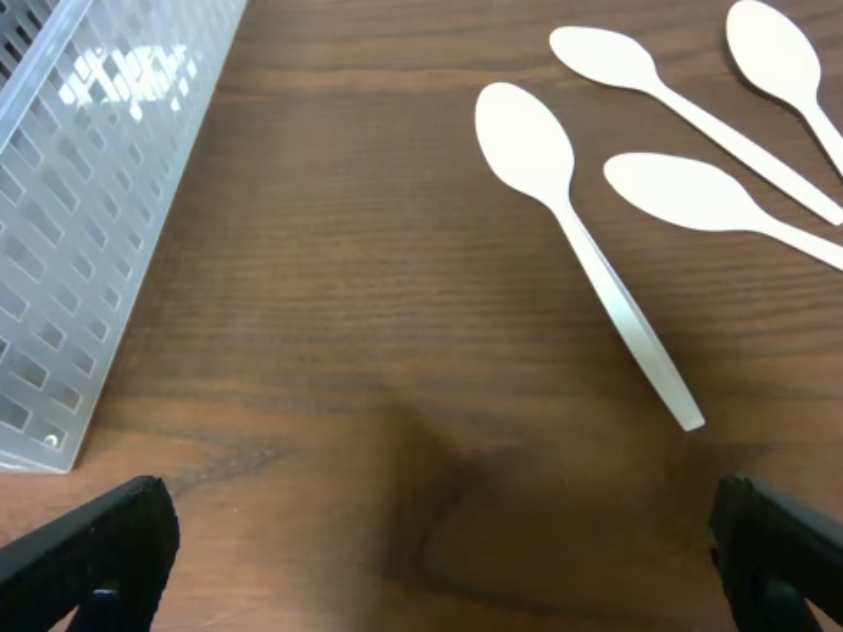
> How far must the end effector travel sideways and vertically to aim directly at the white basket at 44,93? Answer in m.
Left 0.122 metres / up 0.060 metres.
> Advance the TCP 0.056 metres along its approach direction: would it remain short of the white basket at 44,93? Reply YES or NO.
YES.
